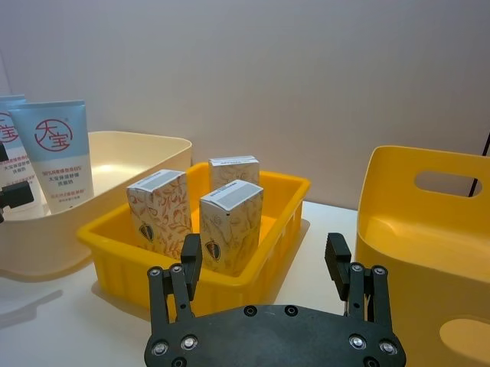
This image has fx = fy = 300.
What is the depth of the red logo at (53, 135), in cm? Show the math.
Physical span ≈ 3.7 cm
Endpoints: (53, 119), (53, 151)
Span in the image = 151 - 119 = 32 px
Distance = focal length · physical span / span in the image = 300 · 3.7 / 32 = 34.7 cm
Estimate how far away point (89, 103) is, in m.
0.65
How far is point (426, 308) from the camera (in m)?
0.18
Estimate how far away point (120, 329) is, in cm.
27.1
